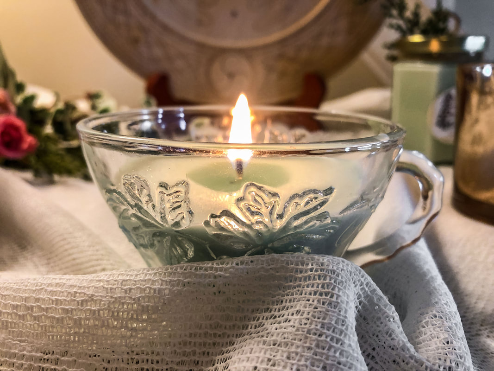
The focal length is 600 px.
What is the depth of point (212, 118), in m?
0.342
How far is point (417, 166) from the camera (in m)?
0.258
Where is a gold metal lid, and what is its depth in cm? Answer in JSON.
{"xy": [442, 47], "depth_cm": 36.8}
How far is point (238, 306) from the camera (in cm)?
21.6
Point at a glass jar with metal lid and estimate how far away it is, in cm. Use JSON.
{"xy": [430, 90], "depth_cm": 38.1}
